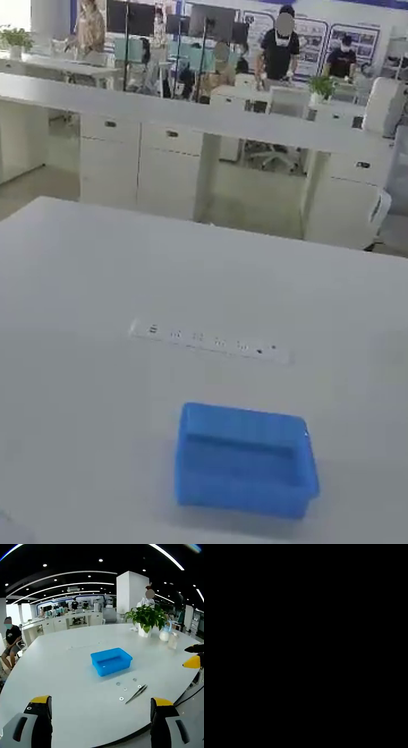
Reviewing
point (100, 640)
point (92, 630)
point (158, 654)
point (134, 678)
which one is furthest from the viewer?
point (92, 630)

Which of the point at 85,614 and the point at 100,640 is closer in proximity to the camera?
the point at 100,640

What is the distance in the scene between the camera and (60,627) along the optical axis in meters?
2.417

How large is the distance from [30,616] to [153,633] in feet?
19.914

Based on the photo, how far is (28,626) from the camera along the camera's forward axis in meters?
2.250

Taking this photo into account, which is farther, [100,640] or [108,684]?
[100,640]

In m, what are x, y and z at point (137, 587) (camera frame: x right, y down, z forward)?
(0.925, -1.560, 1.892)

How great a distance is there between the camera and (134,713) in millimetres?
208

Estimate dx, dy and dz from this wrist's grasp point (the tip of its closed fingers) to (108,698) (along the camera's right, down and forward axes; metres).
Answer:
(0.018, 0.112, 0.160)

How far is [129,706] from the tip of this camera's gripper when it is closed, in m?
0.196

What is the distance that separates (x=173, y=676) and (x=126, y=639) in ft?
1.550

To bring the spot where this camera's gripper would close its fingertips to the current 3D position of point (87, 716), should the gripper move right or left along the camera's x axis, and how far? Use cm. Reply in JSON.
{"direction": "left", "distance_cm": 4.8}

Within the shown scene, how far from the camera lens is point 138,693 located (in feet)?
0.910

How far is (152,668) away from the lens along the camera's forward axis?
39.0cm

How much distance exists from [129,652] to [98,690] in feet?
1.038

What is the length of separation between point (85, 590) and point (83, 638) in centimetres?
547.2

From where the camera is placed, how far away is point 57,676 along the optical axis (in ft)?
1.230

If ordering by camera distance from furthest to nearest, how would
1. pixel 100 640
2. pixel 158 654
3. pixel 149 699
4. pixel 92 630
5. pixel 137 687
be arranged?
pixel 92 630, pixel 100 640, pixel 158 654, pixel 137 687, pixel 149 699

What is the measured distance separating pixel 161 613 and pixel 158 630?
17.26 inches

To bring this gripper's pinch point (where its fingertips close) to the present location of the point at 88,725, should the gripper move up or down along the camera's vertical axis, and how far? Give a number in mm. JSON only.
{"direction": "down", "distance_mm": 160}

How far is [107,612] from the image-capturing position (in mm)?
2268

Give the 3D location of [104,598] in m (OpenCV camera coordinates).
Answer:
(0.166, -2.878, 4.912)

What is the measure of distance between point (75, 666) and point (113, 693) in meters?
0.242

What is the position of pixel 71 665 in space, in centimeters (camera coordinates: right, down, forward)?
(-16.2, 10.1, 45.1)

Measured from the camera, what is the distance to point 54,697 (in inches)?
10.54

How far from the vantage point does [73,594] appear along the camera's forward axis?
472.9 cm

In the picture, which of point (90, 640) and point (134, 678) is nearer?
point (134, 678)
